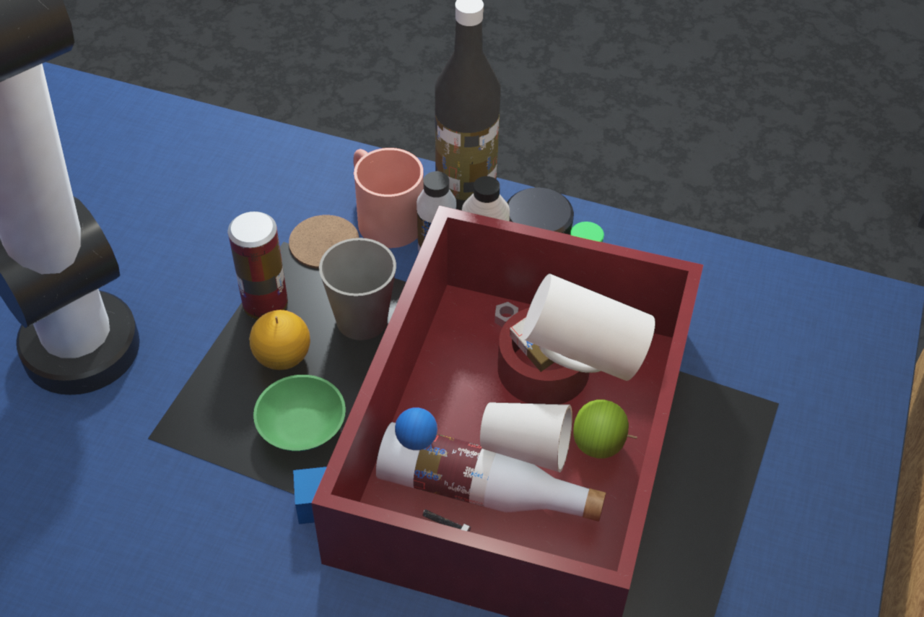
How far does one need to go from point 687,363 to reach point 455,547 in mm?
411

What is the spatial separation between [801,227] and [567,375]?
1523 millimetres

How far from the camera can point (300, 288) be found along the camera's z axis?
1.45 m

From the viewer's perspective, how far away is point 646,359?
138.8cm

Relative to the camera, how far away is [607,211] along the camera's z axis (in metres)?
1.54

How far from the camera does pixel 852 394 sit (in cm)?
136.4

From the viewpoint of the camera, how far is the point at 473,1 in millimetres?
1318

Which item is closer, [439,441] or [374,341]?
[439,441]

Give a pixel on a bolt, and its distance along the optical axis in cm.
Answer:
(445, 521), 124.3 cm

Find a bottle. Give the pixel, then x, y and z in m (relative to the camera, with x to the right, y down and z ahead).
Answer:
[467,108], at (0.006, -0.226, 1.380)

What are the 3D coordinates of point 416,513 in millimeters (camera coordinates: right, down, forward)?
(-47, 211, 1259)

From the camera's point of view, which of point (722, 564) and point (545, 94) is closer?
point (722, 564)

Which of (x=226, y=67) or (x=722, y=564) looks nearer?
(x=722, y=564)

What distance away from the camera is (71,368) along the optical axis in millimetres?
1331

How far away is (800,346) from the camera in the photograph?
1.41 m

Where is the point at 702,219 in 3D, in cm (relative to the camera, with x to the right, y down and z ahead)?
(53.0, -19.5, 268.8)

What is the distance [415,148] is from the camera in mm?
2822

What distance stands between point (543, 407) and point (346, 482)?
0.680ft

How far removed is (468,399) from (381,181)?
324 mm
